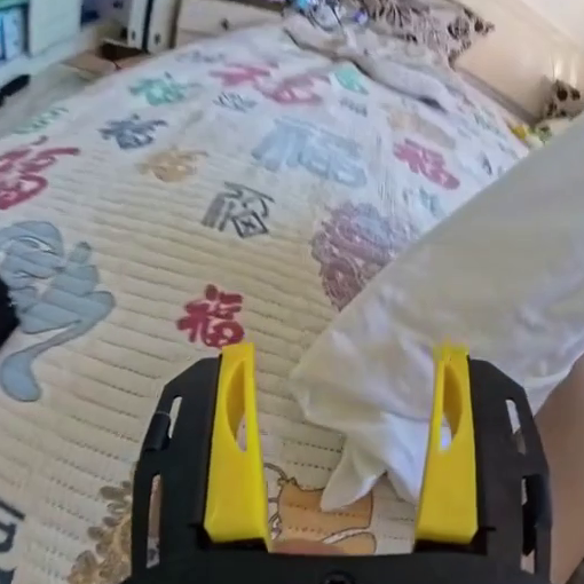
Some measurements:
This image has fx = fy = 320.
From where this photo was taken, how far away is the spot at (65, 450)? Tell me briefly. The spot at (65, 450) sits about 5.3 inches away.
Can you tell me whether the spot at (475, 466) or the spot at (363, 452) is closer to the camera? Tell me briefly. Should be the spot at (475, 466).
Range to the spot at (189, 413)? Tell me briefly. That's 3.4 inches.
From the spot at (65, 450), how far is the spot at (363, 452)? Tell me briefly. Around 6.4 inches, point to point.
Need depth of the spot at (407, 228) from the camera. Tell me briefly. The depth is 11.9 inches.
